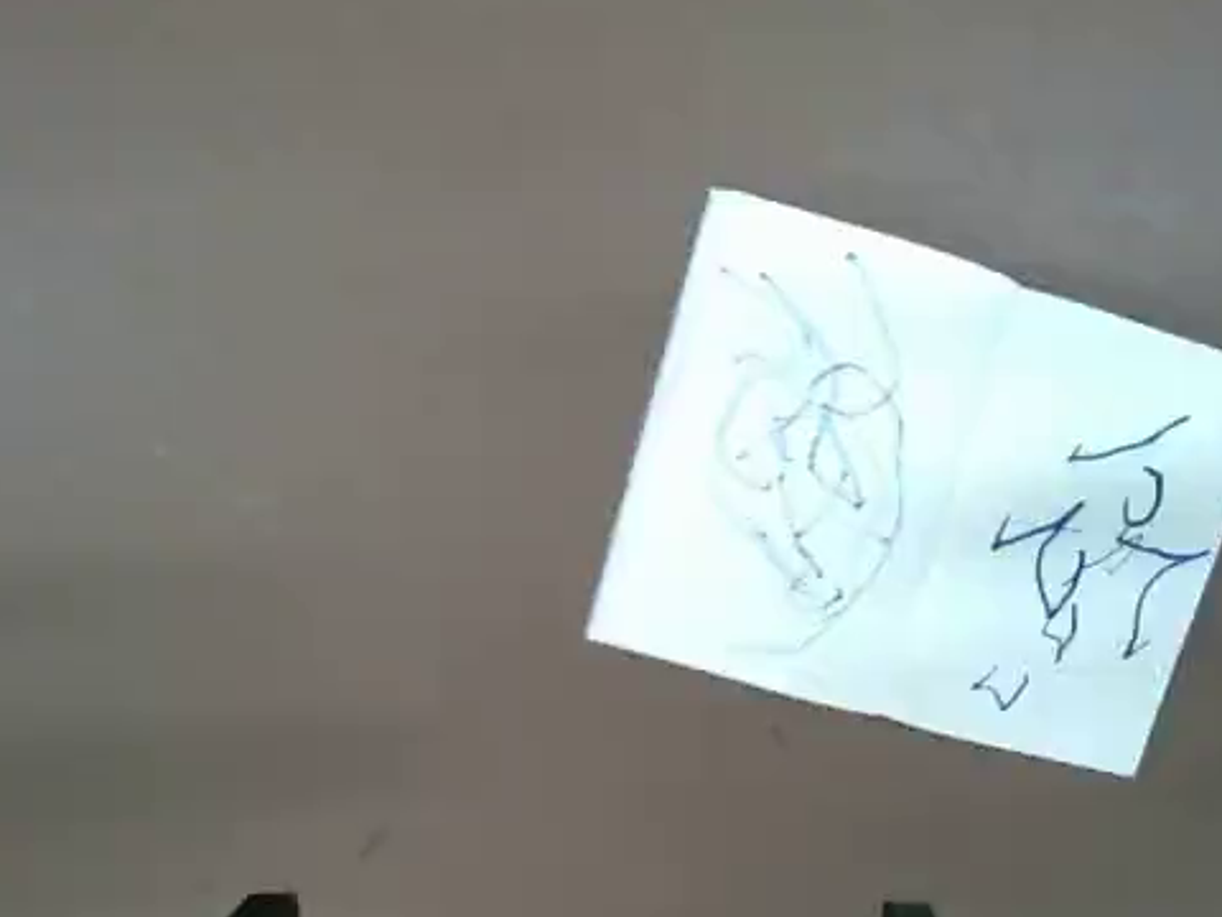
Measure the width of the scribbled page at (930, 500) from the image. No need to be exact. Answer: Best guess: 0.28 metres.
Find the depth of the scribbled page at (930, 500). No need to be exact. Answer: Depth: 0.45 metres.
